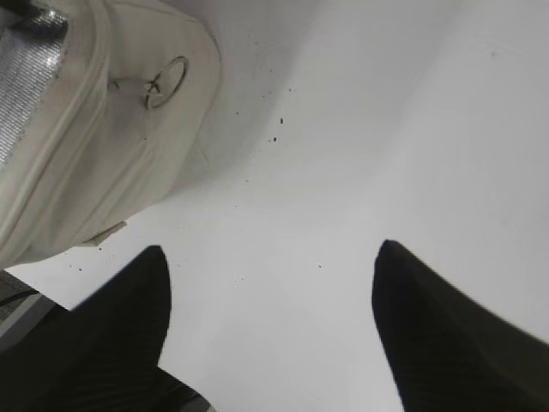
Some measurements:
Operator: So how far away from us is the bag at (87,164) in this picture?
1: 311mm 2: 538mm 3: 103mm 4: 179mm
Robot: 4
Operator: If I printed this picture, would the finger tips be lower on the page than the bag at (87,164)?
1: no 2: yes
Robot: 2
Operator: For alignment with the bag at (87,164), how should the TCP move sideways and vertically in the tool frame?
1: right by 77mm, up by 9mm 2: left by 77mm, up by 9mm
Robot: 2
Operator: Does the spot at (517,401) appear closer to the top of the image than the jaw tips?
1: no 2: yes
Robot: 1
